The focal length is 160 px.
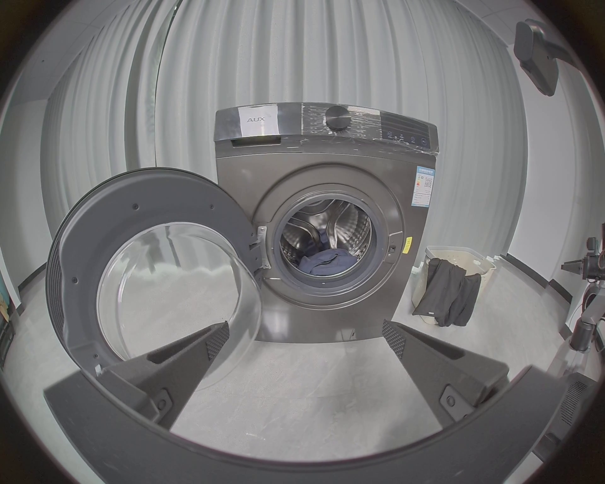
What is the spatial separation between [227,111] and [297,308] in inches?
24.32

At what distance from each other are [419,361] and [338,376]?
65.0cm

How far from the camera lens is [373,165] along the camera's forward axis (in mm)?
361

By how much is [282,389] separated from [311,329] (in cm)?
25.7

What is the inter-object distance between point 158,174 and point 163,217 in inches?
2.55

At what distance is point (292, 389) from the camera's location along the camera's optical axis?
466 millimetres

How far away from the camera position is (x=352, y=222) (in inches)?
29.50

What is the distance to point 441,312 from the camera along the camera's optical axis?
1.821 feet

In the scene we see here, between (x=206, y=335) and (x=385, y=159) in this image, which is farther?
(x=385, y=159)

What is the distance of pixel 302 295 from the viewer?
53.2cm

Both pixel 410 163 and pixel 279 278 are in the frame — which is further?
pixel 279 278

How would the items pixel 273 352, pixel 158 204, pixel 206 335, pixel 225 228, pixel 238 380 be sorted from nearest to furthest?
pixel 206 335 → pixel 158 204 → pixel 225 228 → pixel 238 380 → pixel 273 352

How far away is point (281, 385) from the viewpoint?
47.8cm

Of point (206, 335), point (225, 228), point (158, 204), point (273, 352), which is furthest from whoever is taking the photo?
point (273, 352)

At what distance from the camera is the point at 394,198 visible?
0.399 m

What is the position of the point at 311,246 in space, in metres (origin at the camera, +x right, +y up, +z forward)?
(0.046, -0.023, 0.796)

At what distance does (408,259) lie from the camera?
1.544ft

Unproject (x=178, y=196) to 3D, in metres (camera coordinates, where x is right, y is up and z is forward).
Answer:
(-0.192, 0.071, 0.212)

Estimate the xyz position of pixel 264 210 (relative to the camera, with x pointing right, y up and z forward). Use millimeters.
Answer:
(-97, 84, 422)

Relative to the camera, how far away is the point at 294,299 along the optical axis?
53.8 centimetres

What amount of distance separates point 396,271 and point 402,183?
27.8cm

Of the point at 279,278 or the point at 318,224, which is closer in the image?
the point at 279,278

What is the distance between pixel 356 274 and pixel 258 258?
1.048ft
